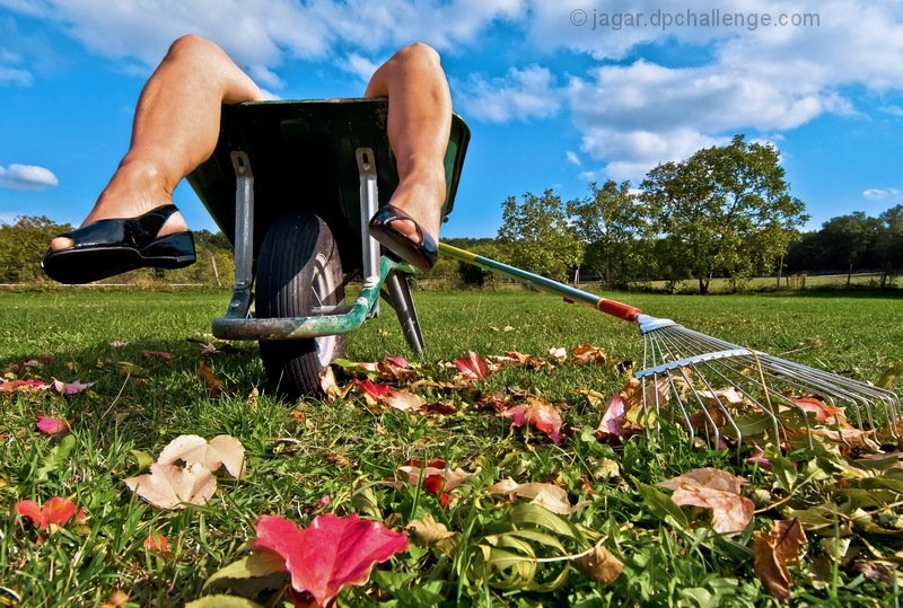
Which is closer to where the photo was taken from, the black sandal at <120, 248> or the rake handle at <545, 283>? -> the black sandal
How much more remote from the camera is the surface at <265, 196> than the surface at <300, 241>? -> around 19.3cm
Estimate, in the real 3D scene, the distance from the rake handle at <545, 283> to the black sandal at <120, 248>. -> around 94.9cm
Estimate depth: the surface at <418, 139>. -> around 114.5cm
